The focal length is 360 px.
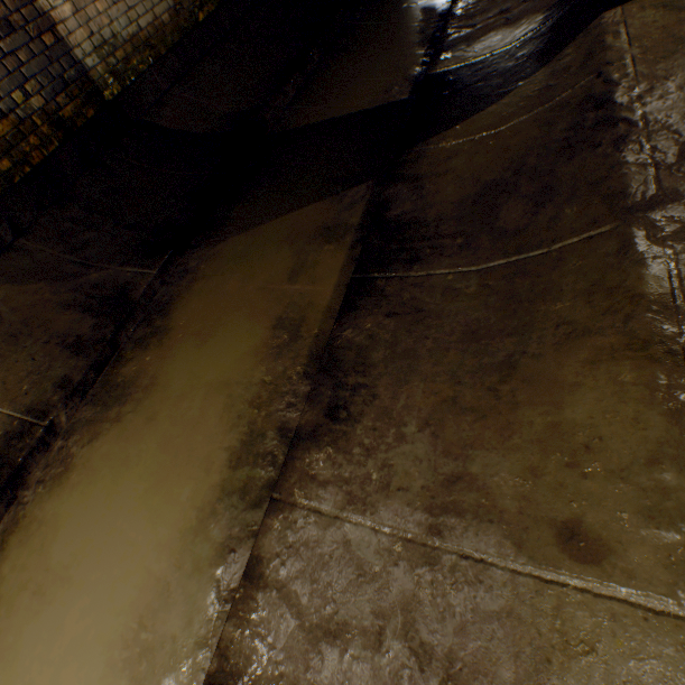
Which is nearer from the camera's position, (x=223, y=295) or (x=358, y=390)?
(x=358, y=390)

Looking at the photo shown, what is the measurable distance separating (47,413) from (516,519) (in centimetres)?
265

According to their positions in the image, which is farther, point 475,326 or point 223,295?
point 223,295

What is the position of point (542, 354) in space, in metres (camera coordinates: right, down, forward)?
(0.75, 0.04, 1.34)

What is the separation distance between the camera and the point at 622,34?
206 cm

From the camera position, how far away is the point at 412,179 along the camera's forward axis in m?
2.46

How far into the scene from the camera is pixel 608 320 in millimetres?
1228

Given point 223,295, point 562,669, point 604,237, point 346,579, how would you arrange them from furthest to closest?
1. point 223,295
2. point 604,237
3. point 346,579
4. point 562,669

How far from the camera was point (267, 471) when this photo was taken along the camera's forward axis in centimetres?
176

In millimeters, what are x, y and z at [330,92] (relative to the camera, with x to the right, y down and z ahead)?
(-140, -2821, 3993)

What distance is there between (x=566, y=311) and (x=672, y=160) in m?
0.80

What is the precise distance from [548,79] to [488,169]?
2.68ft

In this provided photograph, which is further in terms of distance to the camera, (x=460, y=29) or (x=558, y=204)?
(x=460, y=29)

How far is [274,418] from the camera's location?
191 centimetres

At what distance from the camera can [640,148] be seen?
5.05ft

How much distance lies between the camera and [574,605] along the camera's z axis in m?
0.92

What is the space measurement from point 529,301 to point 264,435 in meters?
1.41

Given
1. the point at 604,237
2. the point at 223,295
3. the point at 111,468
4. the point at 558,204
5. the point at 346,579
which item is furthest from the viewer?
the point at 223,295

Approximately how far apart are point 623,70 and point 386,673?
114 inches

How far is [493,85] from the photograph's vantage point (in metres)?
2.71

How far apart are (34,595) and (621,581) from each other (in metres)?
2.43

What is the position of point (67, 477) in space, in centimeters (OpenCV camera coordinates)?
(-159, 78, 210)

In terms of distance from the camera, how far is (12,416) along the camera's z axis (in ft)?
7.59
